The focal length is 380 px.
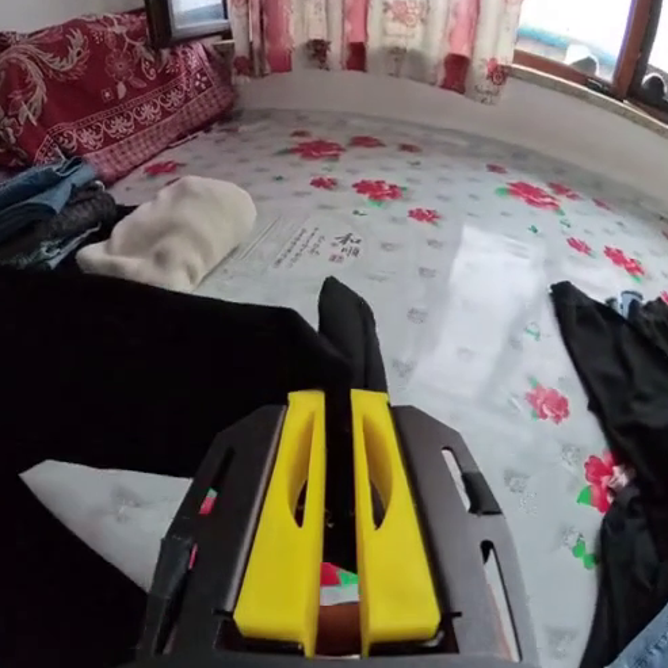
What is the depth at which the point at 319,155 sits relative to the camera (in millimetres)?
1274

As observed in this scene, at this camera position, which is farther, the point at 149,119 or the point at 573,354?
the point at 149,119

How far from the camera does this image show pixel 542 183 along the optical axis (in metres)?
1.294

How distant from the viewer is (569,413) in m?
0.560

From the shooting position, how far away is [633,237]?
1106 millimetres

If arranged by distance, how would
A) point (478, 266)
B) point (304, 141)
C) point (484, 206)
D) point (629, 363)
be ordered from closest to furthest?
point (629, 363)
point (478, 266)
point (484, 206)
point (304, 141)

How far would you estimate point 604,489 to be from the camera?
1.522 feet

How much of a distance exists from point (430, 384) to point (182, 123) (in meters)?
1.455

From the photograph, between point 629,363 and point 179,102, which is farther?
point 179,102

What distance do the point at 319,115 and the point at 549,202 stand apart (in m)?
1.004

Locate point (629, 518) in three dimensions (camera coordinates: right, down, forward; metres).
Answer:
(0.432, 0.242, 0.412)

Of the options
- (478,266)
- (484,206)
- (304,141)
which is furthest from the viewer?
(304,141)

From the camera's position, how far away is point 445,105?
4.598ft

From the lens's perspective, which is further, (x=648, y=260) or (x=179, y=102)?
(x=179, y=102)

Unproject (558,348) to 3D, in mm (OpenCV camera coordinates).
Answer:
(431, 15, 667)

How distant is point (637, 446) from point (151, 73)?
1.808 m

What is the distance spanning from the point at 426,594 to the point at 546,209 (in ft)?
4.423

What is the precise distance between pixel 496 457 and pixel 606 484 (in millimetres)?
195

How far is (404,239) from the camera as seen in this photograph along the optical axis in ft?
2.935

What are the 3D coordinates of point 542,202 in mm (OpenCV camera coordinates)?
(693, -459, 1160)

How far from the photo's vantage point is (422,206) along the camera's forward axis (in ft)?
3.380

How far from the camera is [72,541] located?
37.3cm

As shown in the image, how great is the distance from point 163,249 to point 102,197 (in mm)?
292
